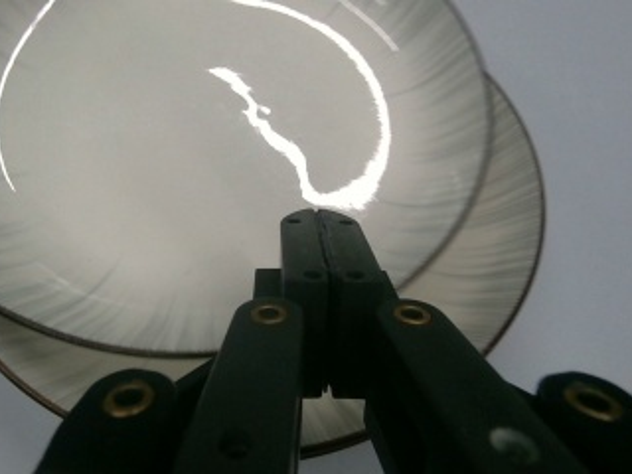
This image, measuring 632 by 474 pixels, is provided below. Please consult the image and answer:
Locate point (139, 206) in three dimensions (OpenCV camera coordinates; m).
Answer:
(-0.066, -0.011, 0.155)

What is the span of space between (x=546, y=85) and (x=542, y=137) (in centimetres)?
3.9

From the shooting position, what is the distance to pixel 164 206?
0.16 metres

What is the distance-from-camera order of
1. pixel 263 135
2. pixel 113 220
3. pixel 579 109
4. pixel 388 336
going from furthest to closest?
pixel 579 109, pixel 263 135, pixel 113 220, pixel 388 336

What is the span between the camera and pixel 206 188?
0.16m

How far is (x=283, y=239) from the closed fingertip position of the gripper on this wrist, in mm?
20

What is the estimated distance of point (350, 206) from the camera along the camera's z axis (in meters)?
0.17

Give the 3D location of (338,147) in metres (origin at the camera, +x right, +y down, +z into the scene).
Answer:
(0.009, -0.036, 0.174)

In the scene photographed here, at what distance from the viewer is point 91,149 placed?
164 mm

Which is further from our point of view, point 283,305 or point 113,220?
point 113,220

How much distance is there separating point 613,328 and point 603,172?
0.07m

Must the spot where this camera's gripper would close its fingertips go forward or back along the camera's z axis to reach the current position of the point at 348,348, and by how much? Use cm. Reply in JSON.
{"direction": "back", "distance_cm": 3.3}

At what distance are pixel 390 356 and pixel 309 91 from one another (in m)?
0.14

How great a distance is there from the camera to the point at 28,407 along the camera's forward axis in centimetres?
11.5

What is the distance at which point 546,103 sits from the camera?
215 mm

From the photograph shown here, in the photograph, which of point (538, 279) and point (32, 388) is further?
point (538, 279)

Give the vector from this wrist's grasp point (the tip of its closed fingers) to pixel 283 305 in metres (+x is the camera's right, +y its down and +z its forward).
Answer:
(-0.005, 0.005, -0.038)

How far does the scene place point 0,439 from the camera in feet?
0.39

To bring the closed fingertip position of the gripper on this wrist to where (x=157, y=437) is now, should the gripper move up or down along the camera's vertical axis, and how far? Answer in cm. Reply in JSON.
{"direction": "down", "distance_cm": 1.8}

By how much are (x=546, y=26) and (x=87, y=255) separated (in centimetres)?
26.7

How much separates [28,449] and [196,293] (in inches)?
2.56

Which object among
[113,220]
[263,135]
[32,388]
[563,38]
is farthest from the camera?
[563,38]

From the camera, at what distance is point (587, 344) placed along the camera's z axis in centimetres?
15.0

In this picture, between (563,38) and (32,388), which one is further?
(563,38)

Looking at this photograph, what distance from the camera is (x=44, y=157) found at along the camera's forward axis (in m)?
0.16

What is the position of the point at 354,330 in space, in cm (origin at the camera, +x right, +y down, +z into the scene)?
(0.7, 1.7, 7.9)

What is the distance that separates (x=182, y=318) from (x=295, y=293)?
0.194 ft
